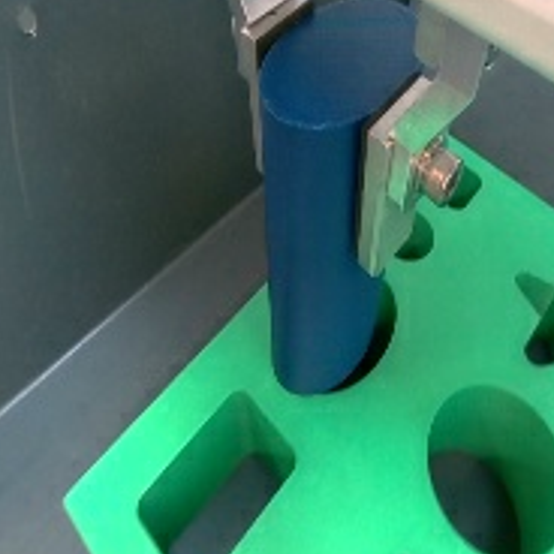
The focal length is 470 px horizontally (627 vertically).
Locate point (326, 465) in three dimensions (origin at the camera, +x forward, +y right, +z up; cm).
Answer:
(17.5, 1.9, -5.3)

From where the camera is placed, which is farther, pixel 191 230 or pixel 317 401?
pixel 191 230

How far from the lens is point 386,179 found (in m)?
0.112

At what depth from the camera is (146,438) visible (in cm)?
18.4

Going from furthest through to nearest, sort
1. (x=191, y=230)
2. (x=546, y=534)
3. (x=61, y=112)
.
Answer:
(x=191, y=230), (x=61, y=112), (x=546, y=534)

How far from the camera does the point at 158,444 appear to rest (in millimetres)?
182

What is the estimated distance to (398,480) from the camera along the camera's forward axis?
171 millimetres

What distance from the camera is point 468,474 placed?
219 millimetres

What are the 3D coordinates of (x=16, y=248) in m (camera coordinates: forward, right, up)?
(0.228, -0.122, 0.010)

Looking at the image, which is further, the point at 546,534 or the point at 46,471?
the point at 46,471

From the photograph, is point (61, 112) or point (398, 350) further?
point (61, 112)

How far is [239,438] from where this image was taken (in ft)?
0.697

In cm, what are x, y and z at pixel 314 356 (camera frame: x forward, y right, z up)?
(16.9, 1.4, -2.2)

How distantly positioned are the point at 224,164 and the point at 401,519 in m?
0.191

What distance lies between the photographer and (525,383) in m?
0.187

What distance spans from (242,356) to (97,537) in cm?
7.3

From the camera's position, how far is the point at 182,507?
20.1cm

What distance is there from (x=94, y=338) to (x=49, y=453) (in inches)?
2.02

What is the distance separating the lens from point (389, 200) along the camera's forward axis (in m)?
0.118

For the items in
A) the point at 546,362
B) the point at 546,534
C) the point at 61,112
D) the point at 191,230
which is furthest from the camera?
the point at 191,230

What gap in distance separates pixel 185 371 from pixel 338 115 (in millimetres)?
116

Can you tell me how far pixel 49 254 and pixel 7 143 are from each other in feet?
0.149

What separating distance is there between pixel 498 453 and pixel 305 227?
14.4cm
